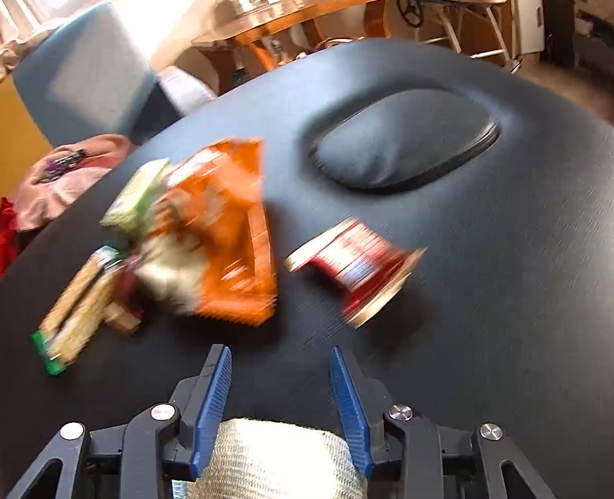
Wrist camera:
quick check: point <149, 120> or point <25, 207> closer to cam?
Point <25, 207>.
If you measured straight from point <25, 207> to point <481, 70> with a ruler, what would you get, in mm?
Approx. 816 mm.
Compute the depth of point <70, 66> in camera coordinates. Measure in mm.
Approx. 583 mm.
